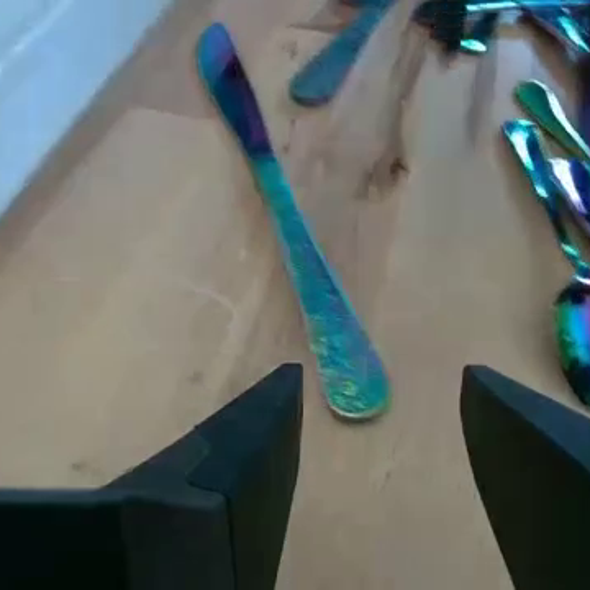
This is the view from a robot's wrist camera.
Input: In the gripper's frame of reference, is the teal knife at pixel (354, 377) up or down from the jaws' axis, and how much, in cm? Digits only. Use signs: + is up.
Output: -2.0
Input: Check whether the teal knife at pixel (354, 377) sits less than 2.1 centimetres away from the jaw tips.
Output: No.
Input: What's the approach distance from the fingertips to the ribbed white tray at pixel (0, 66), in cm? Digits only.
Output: 11.1
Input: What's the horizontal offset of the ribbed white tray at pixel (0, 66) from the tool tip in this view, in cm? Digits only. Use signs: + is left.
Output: +12.6
